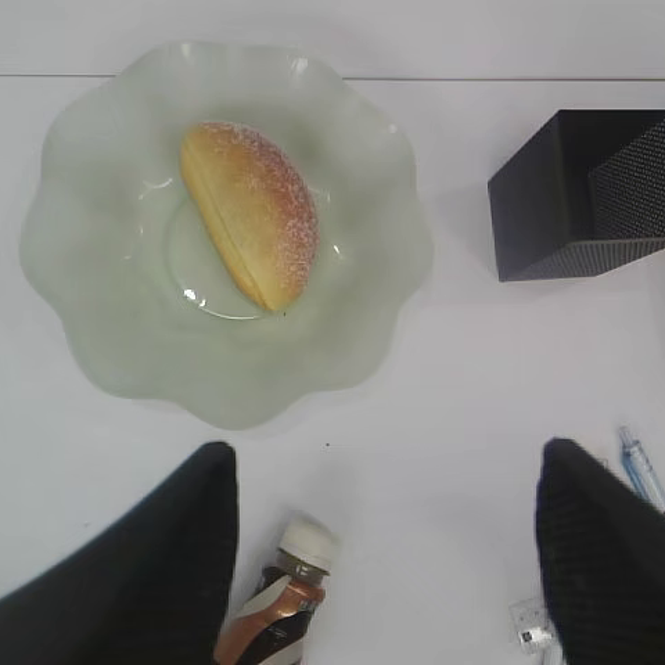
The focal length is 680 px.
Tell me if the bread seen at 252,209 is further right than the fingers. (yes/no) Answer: no
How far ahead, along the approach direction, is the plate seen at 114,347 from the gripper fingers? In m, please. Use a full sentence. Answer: Along where the gripper points, the separation between its tips and the plate seen at 114,347 is 0.234 metres.
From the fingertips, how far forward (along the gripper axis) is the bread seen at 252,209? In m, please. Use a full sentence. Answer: Measured along the approach axis, the fingertips are short of the bread seen at 252,209 by 0.263 metres.
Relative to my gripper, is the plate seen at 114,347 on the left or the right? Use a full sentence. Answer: The plate seen at 114,347 lies to the gripper's left.
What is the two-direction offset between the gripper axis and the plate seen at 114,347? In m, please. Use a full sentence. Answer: In the tool frame, pointing the fingers straight at the plate seen at 114,347 calls for a shift of 0.144 metres left and 0.078 metres down.
